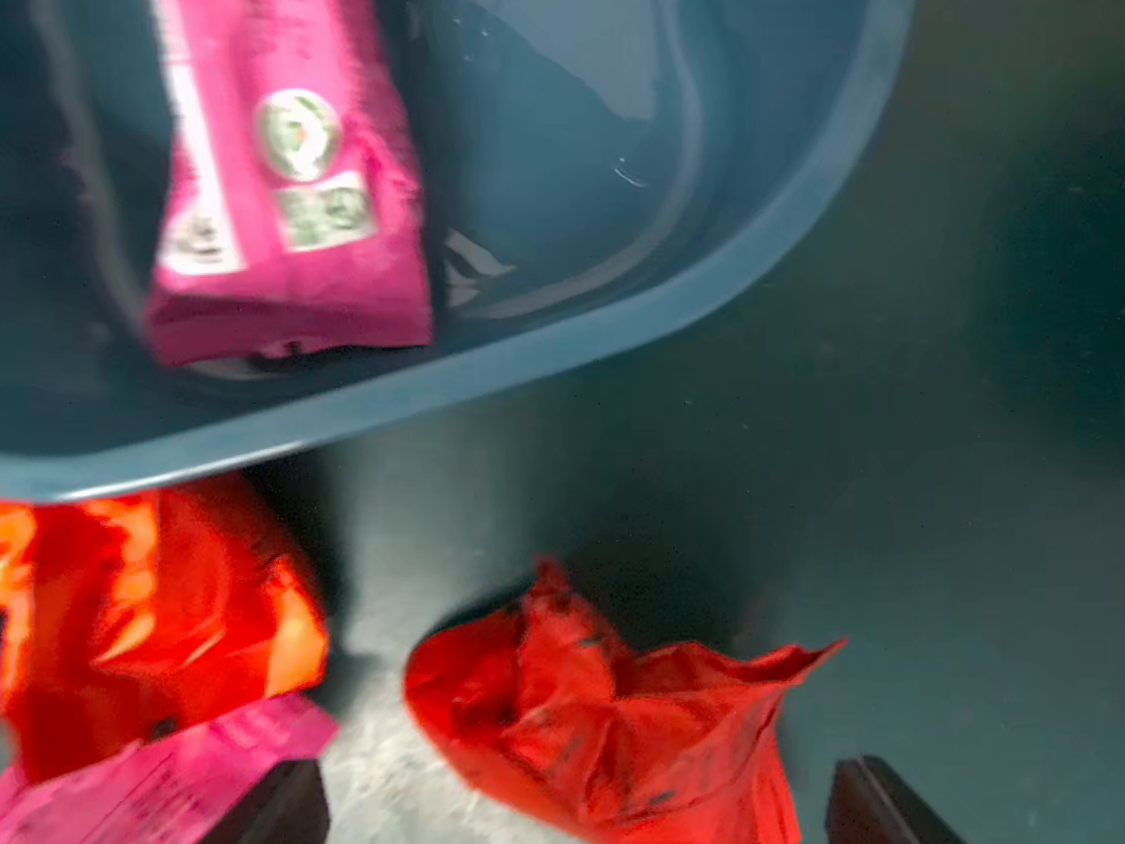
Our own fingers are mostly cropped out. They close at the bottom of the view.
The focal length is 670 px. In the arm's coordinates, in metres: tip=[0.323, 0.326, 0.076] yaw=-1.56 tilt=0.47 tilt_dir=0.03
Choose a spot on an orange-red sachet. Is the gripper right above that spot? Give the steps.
Orange-red sachet: pixel (620, 745)
Spot straight below the gripper: (571, 769)
Error right in the image ≈ 0.008 m
Error up in the image ≈ 0.004 m
Image right, in the arm's axes = (cos(yaw), sin(yaw)) = (cos(-1.56), sin(-1.56)) = (0.011, -1.000)
Image up, in the arm's axes = (-sin(yaw), cos(yaw)) = (1.000, 0.011)
Move = error right × image right + error up × image up = 0.008 × (0.011, -1.000) + 0.004 × (1.000, 0.011) = (0.004, -0.008) m
Goal = tip + move = (0.323, 0.326) + (0.004, -0.008) = (0.327, 0.318) m
Distance to move = √(0.004² + (-0.008)²) = 0.009 m
Lined up (within 0.02 m)? 0.009 < 0.02, so yes
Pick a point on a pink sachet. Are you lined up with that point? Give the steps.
Pink sachet: pixel (289, 260)
Spot straight below the gripper: (571, 769)
Error right in the image ≈ -0.053 m
Error up in the image ≈ 0.082 m
Image right, in the arm's axes = (cos(yaw), sin(yaw)) = (cos(-1.56), sin(-1.56)) = (0.011, -1.000)
Image up, in the arm's axes = (-sin(yaw), cos(yaw)) = (1.000, 0.011)
Move = error right × image right + error up × image up = -0.053 × (0.011, -1.000) + 0.082 × (1.000, 0.011) = (0.081, 0.054) m
Goal = tip + move = (0.323, 0.326) + (0.081, 0.054) = (0.404, 0.380) m
Distance to move = √(0.081² + 0.054²) = 0.097 m
Lined up (within 0.02 m)? 0.097 ≥ 0.02, so no
